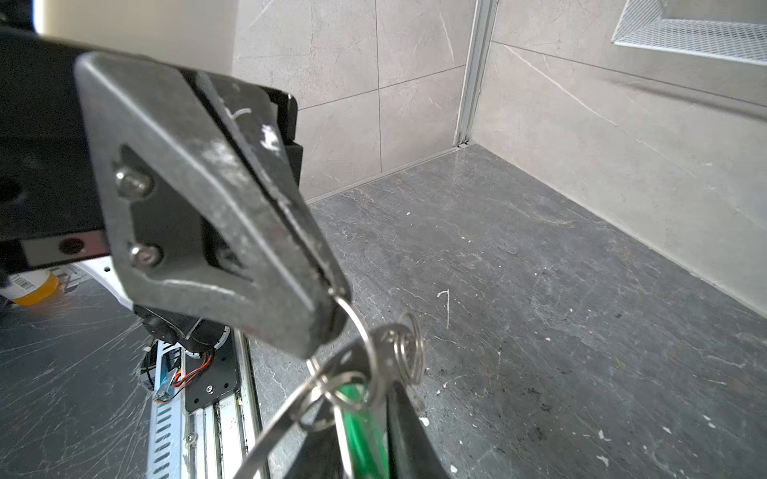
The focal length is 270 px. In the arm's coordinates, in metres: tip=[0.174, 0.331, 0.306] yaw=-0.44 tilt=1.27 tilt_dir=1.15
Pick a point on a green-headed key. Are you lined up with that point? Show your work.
Green-headed key: at (360, 422)
Spot straight below the gripper: (363, 393)
Gap right in the picture ≈ 0.001 m
Gap up in the picture ≈ -0.013 m
Picture right, in the arm's axes = (cos(yaw), sin(yaw)) = (cos(-0.44), sin(-0.44)) = (0.905, -0.426)
Picture up, in the arm's axes = (-sin(yaw), cos(yaw)) = (0.426, 0.905)
Move = gap right × picture right + gap up × picture up = 0.001 × (0.905, -0.426) + (-0.013) × (0.426, 0.905) = (-0.005, -0.012) m
New position = tip + move = (0.174, 0.331) + (-0.005, -0.012) = (0.169, 0.319) m
Length of the move = √((-0.005)² + (-0.012)²) = 0.013 m
Lined up (within 0.02 m)? 0.013 < 0.02, so yes
